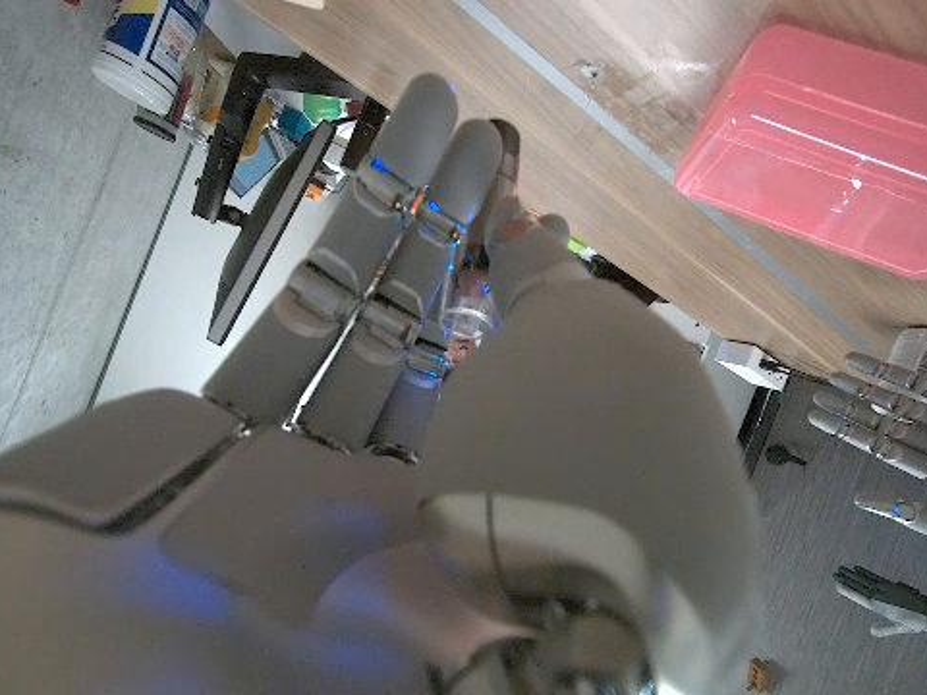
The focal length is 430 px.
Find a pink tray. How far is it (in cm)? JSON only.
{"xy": [900, 155], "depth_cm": 23.8}
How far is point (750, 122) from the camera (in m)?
0.257
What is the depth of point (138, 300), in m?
1.939
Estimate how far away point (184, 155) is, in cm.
193.0
